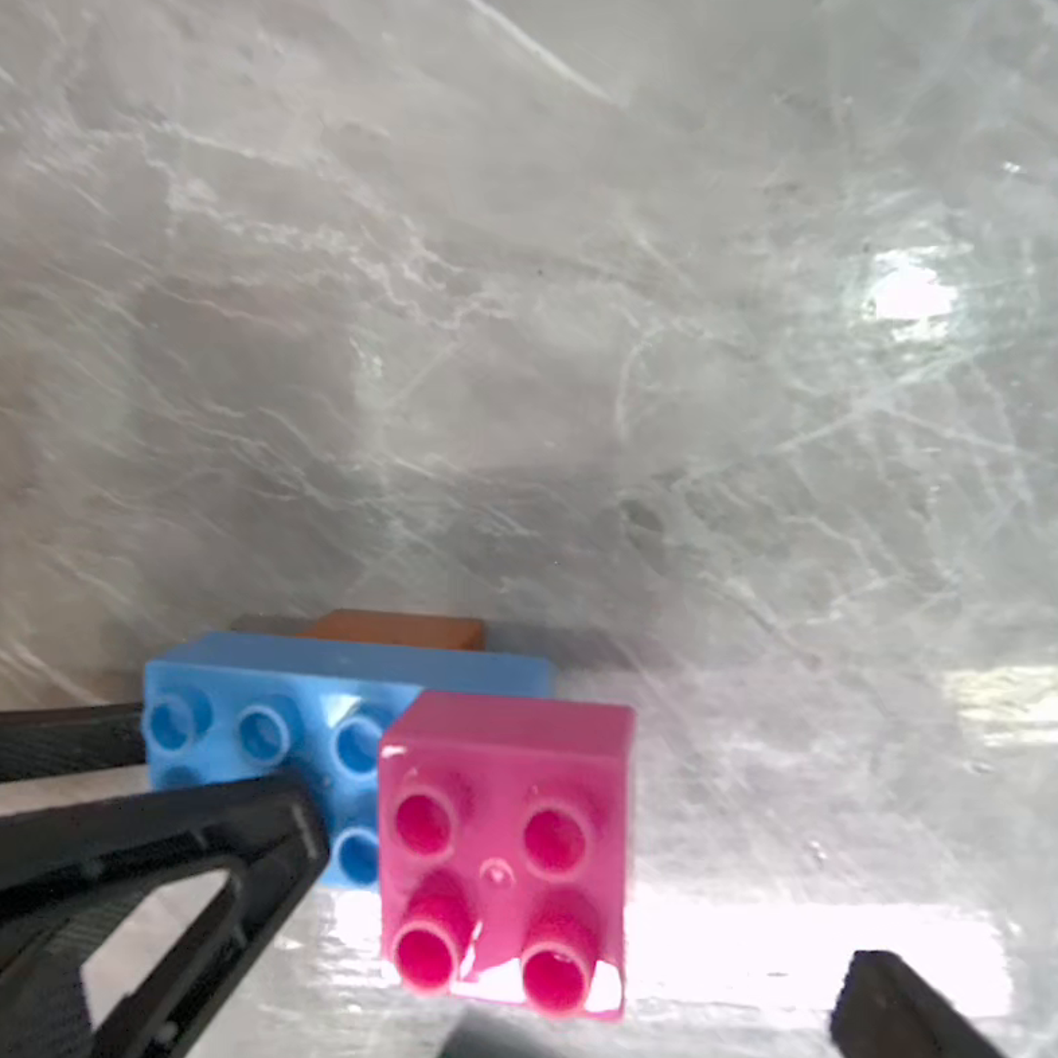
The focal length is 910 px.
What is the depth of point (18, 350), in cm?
19.8
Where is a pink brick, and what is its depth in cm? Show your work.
Pixel: (503, 776)
Edge pixels: (380, 850), (626, 859)
Span in pixels = √((626 - 380)² + (859 - 850)²) = 246 px
Actual span ≈ 3.1 cm
Distance = focal length × actual span / span in pixels = 910 × 3.1 / 246 = 11.5 cm
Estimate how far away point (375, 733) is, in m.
0.134
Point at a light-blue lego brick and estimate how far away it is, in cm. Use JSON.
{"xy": [261, 702], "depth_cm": 13.9}
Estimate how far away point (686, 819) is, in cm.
16.4
